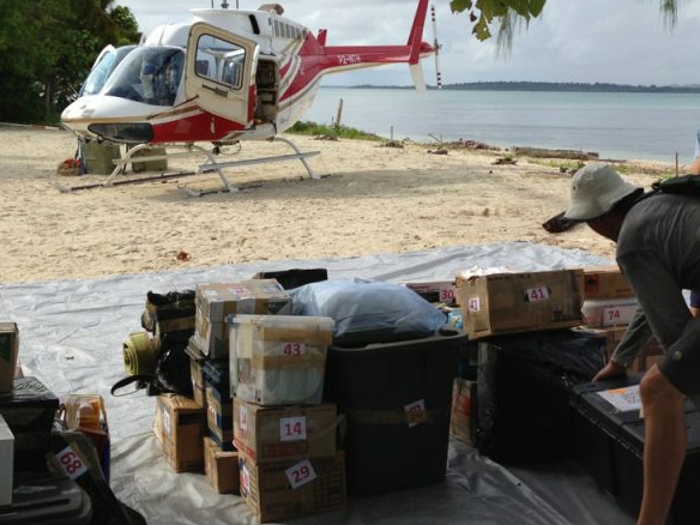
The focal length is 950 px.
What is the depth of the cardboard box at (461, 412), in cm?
401.2
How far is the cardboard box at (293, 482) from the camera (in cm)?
330.7
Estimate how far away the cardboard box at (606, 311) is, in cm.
439.8
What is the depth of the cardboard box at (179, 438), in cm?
370.1
